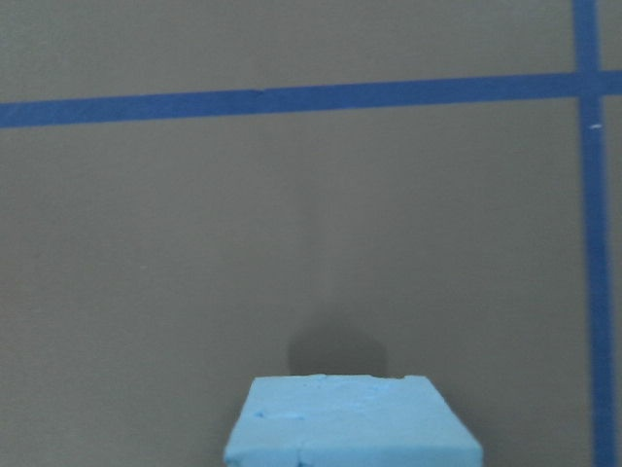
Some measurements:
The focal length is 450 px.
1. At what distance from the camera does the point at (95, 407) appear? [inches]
roughly 6.7 in
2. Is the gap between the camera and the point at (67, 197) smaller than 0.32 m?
yes
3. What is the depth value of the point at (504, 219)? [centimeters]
roughly 17.2 cm
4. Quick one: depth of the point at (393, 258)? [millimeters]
roughly 171 mm
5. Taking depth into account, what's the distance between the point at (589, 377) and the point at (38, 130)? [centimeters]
roughly 23.0 cm
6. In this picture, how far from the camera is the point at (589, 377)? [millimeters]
roughly 172 mm
